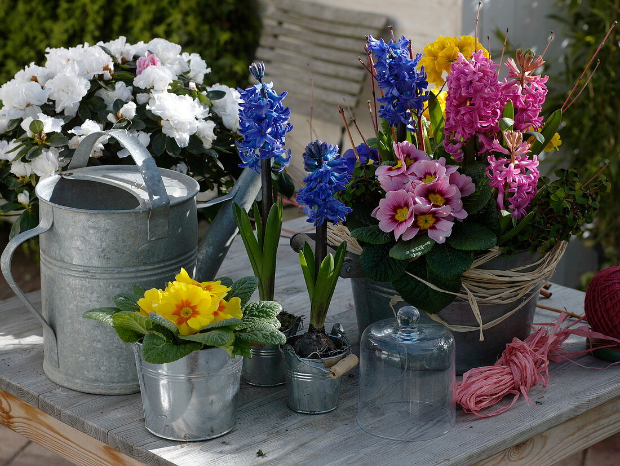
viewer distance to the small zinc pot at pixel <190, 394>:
4.1 ft
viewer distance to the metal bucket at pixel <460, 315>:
4.5 ft
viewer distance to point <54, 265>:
4.4 ft
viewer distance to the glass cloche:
4.4 ft
